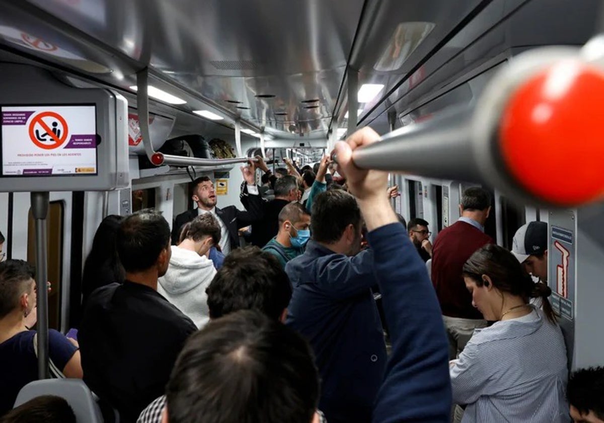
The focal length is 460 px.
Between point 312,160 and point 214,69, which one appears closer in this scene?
point 214,69

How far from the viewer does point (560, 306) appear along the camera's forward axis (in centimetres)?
218

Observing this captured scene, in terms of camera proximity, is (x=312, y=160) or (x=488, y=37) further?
(x=312, y=160)

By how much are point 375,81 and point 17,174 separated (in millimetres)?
2099

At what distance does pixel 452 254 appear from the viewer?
322 cm

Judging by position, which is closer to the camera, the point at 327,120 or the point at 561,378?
the point at 561,378

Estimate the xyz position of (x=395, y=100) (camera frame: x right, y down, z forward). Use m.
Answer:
(0.78, -0.92, 3.82)

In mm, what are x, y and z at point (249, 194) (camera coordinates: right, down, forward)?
(-579, -191, 5055)

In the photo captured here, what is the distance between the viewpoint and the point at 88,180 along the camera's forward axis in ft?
6.14

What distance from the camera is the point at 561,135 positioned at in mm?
245

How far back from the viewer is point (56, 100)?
74.5 inches

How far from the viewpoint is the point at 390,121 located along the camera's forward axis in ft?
15.9

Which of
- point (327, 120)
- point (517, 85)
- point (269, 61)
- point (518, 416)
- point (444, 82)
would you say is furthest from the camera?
point (327, 120)

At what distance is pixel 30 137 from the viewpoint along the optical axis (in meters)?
1.87

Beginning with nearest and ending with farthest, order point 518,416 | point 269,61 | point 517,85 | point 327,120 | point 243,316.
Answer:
1. point 517,85
2. point 243,316
3. point 518,416
4. point 269,61
5. point 327,120

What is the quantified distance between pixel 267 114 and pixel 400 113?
137cm

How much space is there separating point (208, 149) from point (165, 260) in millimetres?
4098

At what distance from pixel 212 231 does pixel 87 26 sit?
5.68ft

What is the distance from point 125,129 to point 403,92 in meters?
2.14

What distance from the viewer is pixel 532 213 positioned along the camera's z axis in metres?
3.20

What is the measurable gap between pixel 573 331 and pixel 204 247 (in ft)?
7.37

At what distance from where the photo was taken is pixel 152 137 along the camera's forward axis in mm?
4215

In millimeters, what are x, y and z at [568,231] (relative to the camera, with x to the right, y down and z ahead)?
(1213, 91, 2092)
